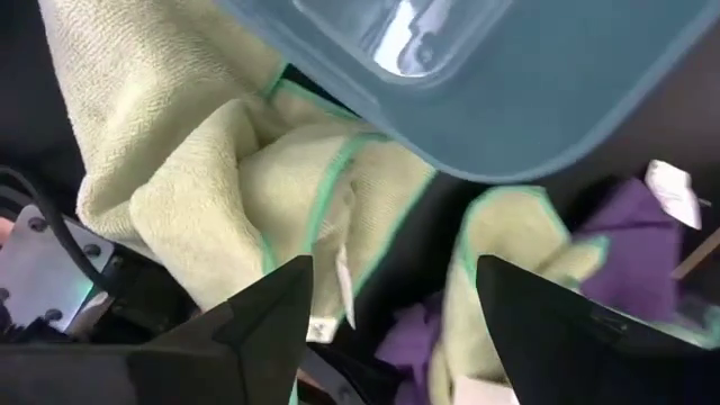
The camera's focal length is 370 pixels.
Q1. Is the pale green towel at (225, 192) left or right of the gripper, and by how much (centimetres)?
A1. 7.4 cm left

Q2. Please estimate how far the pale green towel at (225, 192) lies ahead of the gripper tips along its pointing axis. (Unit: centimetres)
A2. 6.3 cm

